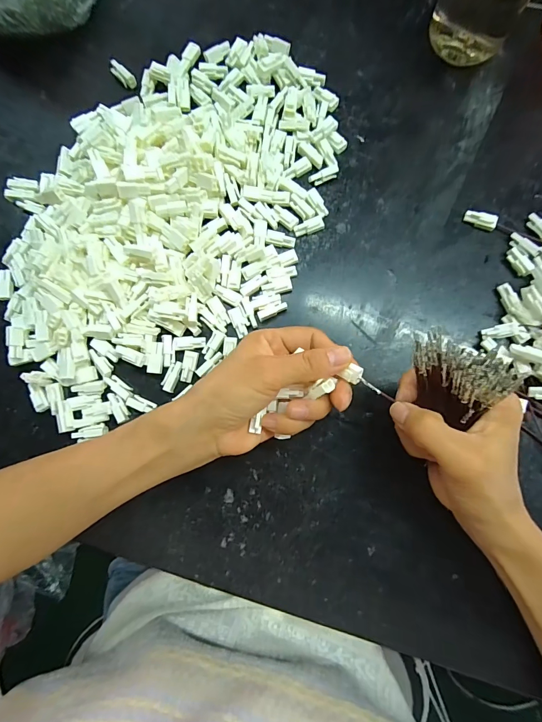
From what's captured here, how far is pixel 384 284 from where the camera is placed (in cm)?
29.9

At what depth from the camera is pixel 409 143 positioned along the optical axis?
1.036 ft

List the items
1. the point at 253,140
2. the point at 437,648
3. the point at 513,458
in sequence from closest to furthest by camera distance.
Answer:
1. the point at 513,458
2. the point at 437,648
3. the point at 253,140

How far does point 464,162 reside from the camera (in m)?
0.312

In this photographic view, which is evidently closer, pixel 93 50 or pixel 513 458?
pixel 513 458

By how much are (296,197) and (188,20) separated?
0.216 metres

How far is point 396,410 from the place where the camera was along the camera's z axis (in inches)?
8.91

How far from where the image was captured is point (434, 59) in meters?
0.328

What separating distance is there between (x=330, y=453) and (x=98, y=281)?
0.747 ft

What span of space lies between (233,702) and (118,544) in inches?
5.04

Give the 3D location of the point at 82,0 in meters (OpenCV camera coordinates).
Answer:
(-0.172, -0.329, 0.324)

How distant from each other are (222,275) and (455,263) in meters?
0.197

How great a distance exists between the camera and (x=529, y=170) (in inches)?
12.26

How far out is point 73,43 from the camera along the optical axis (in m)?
0.331

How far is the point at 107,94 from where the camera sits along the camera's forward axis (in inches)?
12.80

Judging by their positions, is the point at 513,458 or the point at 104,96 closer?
the point at 513,458

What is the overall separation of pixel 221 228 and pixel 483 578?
1.110ft

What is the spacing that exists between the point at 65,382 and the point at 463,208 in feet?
1.187

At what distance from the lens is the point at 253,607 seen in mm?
325

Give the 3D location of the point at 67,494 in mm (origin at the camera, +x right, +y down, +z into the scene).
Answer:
(-138, 91, 242)

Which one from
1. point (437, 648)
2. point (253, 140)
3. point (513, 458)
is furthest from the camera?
point (253, 140)

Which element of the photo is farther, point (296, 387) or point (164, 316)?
point (164, 316)

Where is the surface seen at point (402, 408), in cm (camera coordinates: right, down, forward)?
(8.3, 3.0, 22.4)
